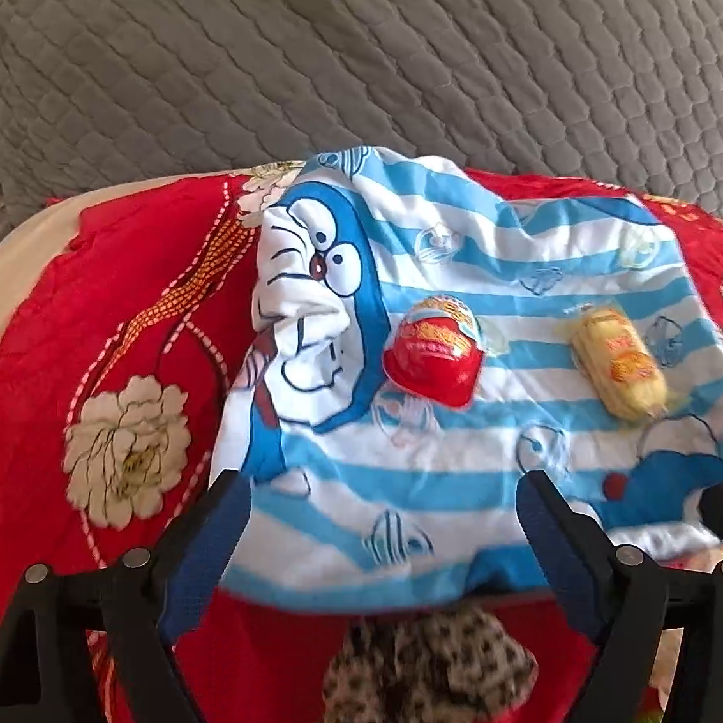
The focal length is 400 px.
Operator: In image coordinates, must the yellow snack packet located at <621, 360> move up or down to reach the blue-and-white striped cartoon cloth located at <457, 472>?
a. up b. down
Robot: b
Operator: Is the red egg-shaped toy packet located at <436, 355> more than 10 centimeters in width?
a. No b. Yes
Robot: a
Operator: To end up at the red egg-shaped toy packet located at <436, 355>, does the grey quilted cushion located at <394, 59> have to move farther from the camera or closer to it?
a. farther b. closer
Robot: b
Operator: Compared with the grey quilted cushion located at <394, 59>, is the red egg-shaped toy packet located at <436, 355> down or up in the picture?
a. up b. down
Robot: b
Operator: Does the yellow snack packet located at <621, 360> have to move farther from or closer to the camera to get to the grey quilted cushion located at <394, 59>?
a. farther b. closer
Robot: a
